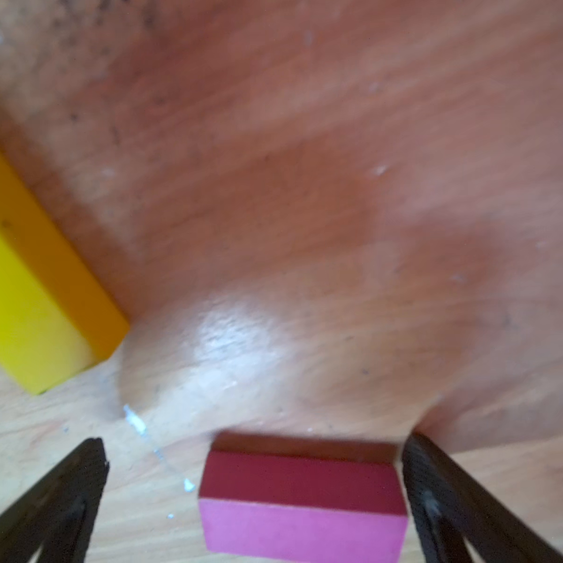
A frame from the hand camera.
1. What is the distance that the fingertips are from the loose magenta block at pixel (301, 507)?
0.7 in
